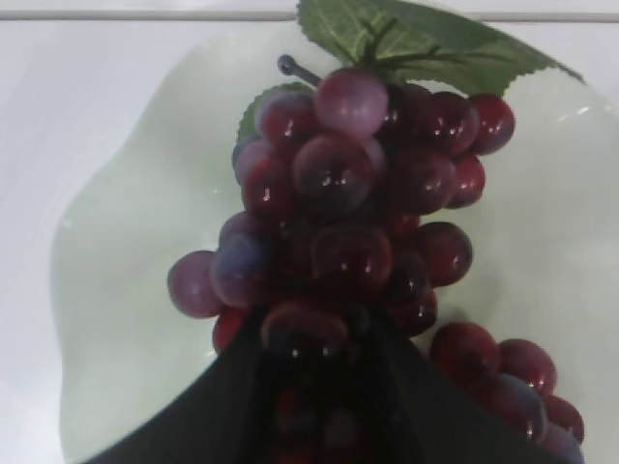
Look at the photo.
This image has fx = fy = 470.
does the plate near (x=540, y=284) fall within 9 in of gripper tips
yes
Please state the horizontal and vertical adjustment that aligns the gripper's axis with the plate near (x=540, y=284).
3.8 in right, then 1.2 in down
